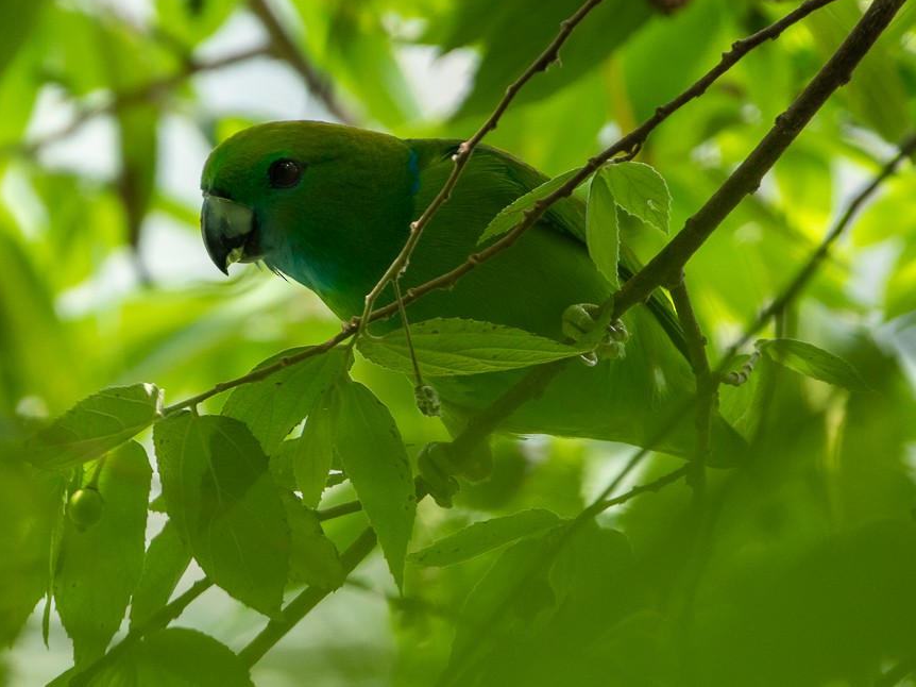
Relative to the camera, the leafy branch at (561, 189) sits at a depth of 36.4 cm.
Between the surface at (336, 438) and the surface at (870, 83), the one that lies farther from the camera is the surface at (870, 83).
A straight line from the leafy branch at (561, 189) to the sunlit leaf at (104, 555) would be 13.3 cm long.
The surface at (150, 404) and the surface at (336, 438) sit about 4.3 cm from each other.
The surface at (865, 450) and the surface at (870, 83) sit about 16.0 cm from each other.
